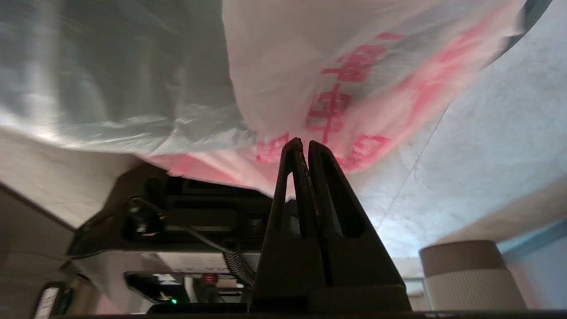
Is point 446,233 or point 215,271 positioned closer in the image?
point 215,271

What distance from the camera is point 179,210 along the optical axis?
378 millimetres

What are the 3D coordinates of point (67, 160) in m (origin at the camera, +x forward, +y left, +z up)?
(0.614, 0.474, -0.001)

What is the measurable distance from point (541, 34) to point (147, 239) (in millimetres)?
591

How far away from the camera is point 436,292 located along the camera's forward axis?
3.177ft

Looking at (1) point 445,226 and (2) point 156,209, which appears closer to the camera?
(2) point 156,209

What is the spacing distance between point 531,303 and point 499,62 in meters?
0.893

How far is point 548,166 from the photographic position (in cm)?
63.2

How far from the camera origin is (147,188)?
1.333ft

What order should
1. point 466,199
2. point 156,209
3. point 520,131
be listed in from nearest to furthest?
1. point 156,209
2. point 520,131
3. point 466,199

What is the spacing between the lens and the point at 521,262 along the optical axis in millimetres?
941

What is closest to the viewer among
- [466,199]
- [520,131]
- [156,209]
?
[156,209]

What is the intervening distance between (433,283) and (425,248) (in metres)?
0.122

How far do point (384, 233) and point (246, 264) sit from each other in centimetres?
70.7

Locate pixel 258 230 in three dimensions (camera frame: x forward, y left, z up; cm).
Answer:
(37.4, 3.6, -9.2)

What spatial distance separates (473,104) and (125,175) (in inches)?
27.06

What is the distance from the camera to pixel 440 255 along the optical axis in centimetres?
100.7

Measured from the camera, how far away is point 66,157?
0.606m

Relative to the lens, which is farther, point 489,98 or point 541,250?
point 541,250

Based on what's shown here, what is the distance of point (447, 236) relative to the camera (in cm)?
95.8

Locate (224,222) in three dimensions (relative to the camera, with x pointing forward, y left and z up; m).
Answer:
(0.372, 0.079, -0.081)

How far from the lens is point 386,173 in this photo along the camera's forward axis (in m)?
0.661

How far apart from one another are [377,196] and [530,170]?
34.0 centimetres
